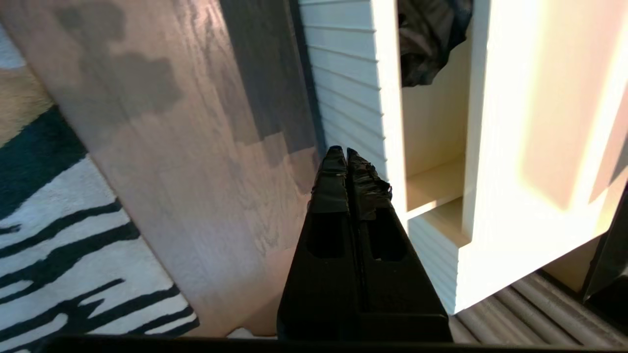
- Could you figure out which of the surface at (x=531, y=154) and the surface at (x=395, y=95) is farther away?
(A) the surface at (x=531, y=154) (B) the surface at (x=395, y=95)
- (A)
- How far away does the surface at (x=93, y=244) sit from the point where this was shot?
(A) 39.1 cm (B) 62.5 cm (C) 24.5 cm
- (B)
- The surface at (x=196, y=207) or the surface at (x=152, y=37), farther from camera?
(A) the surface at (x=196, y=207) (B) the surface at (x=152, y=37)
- (A)
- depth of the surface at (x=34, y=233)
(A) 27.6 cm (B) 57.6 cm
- (B)
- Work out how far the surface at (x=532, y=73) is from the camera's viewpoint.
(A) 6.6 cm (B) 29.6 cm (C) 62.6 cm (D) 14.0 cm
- (B)
